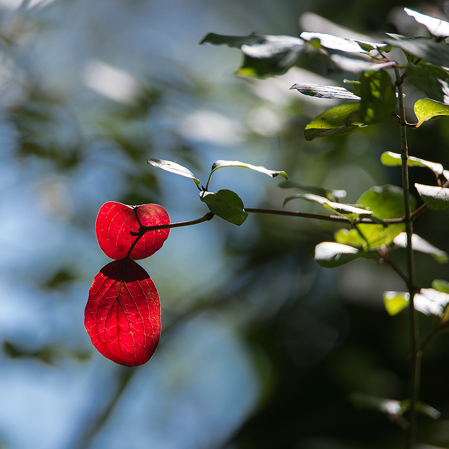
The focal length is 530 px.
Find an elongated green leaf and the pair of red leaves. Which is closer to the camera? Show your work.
Elongated green leaf: at (344, 43), depth ≈ 24.8 cm
Pair of red leaves: at (126, 285), depth ≈ 28.6 cm
Compare the depths: 24.8 < 28.6
Answer: elongated green leaf
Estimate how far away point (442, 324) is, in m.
0.338
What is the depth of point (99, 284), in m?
0.288
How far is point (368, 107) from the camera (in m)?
0.243
